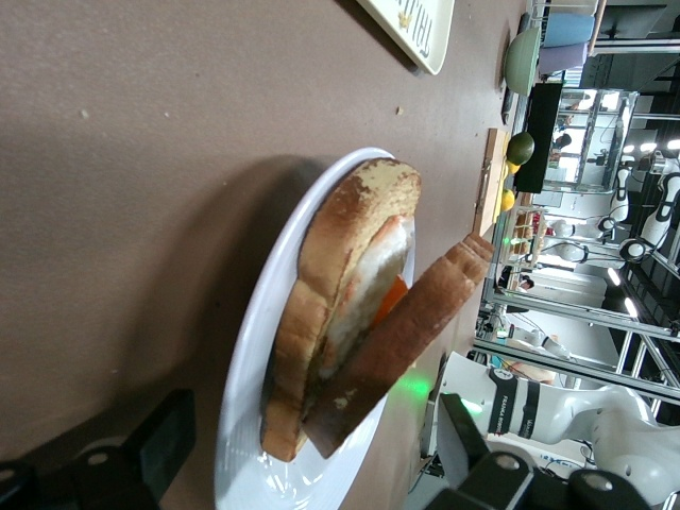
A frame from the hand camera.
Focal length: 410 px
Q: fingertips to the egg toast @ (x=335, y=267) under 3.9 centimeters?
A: No
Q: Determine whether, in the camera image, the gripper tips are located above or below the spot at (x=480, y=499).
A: Above
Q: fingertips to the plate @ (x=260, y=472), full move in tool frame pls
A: 2.8 centimeters left, 3.9 centimeters down, 2.3 centimeters forward
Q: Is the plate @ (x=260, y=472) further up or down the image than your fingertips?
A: Down
